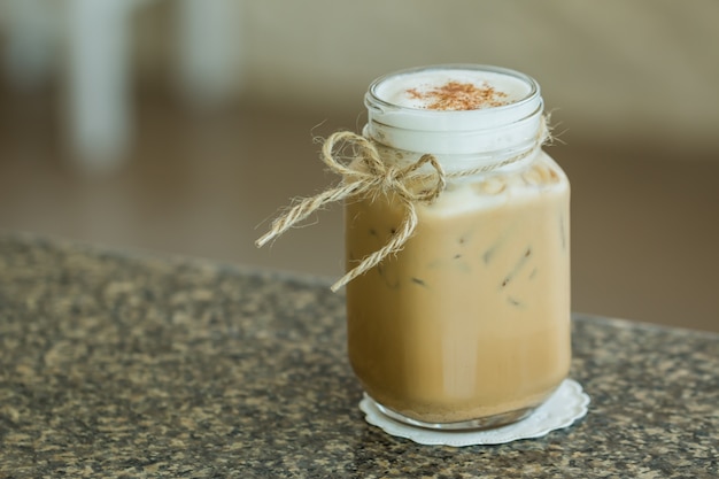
Determine whether pixel (459,313) is positioned at a distance of less than 100 centimetres from the camera.
yes
From the camera, how far is the jar rim near (454,121) (cm)? Use a full sentence.
The jar rim near (454,121) has a depth from the camera of 62.8 centimetres.
need distance the clear glass jar near (463,255) to the jar rim near (454,121)
[cm] Use a full sentence.
The segment joining the clear glass jar near (463,255) and the jar rim near (454,121) has a length of 4.9 centimetres.
What's the z-distance of the cinnamon powder sprinkle near (461,97) from the camera (cm)? Use a full sentence.
In camera coordinates, the cinnamon powder sprinkle near (461,97) has a depth of 65.4 centimetres.
